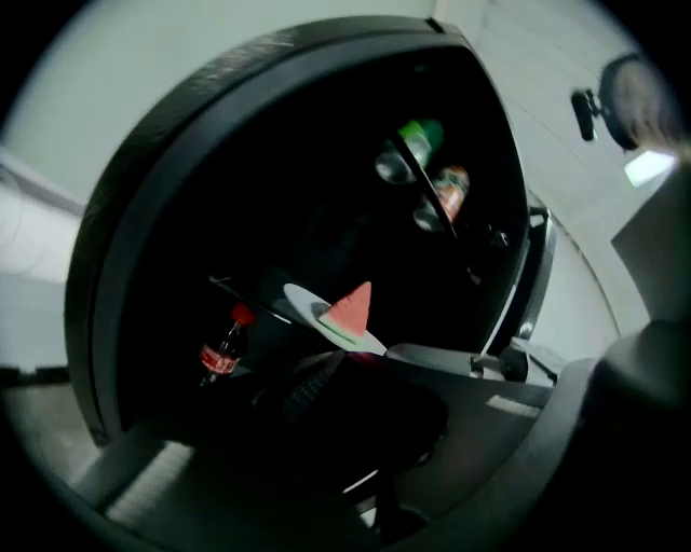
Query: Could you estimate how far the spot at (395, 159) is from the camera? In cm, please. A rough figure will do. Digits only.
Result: 16
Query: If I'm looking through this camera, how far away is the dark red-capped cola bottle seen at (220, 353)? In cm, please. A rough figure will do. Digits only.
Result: 16
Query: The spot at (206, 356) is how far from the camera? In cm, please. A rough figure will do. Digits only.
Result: 16
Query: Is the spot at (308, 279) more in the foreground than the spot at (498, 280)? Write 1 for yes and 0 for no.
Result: 0
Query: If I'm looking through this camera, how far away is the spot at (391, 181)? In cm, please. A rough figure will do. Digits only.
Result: 20
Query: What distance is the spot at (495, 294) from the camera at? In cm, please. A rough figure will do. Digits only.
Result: 21
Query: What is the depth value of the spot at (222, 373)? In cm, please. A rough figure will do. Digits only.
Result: 17
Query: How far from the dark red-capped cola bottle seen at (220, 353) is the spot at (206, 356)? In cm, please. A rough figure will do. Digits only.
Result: 2
